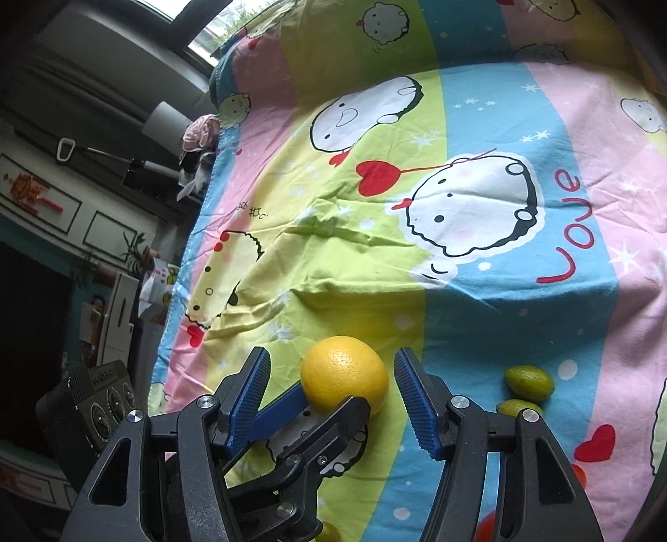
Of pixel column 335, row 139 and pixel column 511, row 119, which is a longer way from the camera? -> Pixel column 335, row 139.
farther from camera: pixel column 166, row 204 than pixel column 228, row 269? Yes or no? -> Yes.
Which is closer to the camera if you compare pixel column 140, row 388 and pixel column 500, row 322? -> Pixel column 500, row 322.
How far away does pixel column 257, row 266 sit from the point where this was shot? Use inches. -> 9.5 inches.
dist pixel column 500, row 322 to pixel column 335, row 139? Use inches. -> 10.6 inches.
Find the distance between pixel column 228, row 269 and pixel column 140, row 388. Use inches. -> 74.7 inches.
